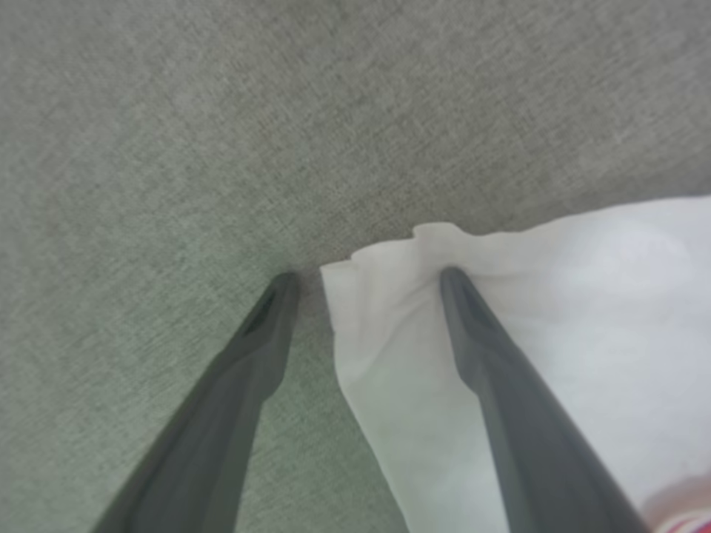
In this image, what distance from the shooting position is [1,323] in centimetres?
10.2

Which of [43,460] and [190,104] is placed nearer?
[190,104]

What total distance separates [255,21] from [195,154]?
3.3 centimetres

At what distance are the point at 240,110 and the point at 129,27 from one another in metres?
0.030

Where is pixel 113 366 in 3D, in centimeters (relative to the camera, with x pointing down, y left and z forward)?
(2.8, 6.6, 10.5)

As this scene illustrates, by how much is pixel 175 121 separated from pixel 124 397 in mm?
77

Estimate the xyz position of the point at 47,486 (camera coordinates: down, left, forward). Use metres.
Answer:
(0.067, 0.093, 0.114)

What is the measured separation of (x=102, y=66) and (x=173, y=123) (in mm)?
21

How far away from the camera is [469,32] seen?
7.5 centimetres

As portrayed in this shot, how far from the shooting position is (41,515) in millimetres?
115

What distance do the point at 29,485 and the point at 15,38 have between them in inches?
4.93

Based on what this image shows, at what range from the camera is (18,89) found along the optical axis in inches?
3.44

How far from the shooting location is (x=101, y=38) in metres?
0.083

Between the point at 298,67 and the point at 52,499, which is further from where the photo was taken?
the point at 52,499

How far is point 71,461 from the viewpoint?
0.368 ft

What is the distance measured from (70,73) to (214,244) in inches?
2.03

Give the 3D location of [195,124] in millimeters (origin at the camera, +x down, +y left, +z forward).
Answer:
(-33, 37, 86)

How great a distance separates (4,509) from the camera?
11.5cm

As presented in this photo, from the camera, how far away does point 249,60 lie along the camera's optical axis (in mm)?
81

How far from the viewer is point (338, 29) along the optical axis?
7.8 centimetres

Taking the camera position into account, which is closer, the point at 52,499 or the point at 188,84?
the point at 188,84
